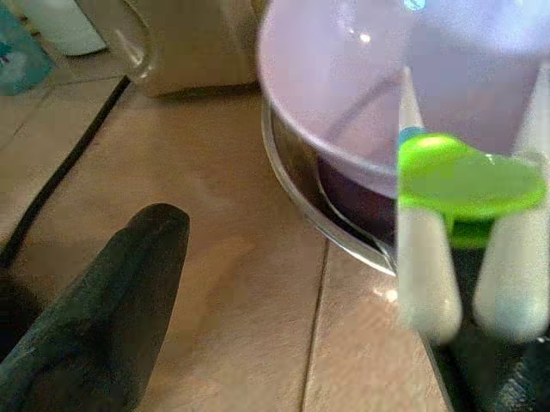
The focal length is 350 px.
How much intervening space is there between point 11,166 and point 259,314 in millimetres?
268

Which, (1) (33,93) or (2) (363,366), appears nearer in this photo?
(2) (363,366)

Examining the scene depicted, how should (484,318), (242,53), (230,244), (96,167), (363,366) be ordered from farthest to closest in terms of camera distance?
(96,167) → (242,53) → (230,244) → (363,366) → (484,318)

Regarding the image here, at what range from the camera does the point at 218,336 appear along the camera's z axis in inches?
6.02

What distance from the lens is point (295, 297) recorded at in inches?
5.99

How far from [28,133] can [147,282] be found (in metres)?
0.323

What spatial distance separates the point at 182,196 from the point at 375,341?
0.134m

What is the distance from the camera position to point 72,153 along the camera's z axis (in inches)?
10.43

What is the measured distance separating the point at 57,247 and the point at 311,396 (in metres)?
0.180

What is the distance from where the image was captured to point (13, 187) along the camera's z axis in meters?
0.269

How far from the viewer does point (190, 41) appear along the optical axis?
0.645ft

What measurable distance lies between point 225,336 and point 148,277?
0.300 feet

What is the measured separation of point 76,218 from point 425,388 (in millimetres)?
219

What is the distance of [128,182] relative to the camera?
0.230 metres

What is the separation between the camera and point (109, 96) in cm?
29.6

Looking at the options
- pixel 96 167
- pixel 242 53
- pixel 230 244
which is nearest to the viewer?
pixel 230 244

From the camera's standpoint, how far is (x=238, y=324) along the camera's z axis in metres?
0.153

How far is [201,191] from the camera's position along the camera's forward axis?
20.4 centimetres

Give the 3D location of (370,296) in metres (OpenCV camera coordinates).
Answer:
(0.037, 0.039, 0.141)

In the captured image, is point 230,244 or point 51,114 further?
point 51,114

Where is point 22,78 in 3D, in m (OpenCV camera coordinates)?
(-0.248, -0.120, 0.331)

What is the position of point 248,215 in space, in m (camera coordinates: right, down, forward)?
(-0.016, 0.007, 0.184)
